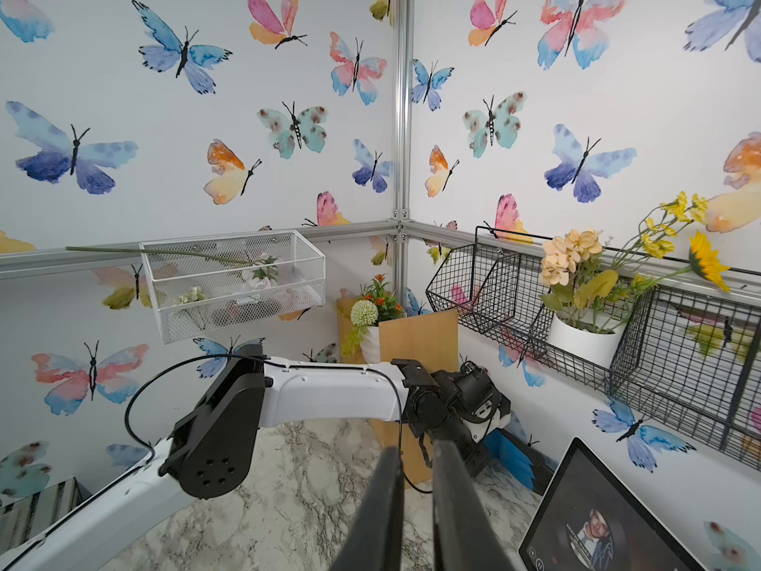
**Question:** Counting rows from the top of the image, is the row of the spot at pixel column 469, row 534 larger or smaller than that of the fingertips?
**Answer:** larger

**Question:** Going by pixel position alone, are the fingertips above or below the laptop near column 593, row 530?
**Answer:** above

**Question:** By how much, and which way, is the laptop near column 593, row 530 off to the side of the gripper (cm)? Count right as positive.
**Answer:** +22

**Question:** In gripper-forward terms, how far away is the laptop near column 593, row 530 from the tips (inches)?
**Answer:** 6

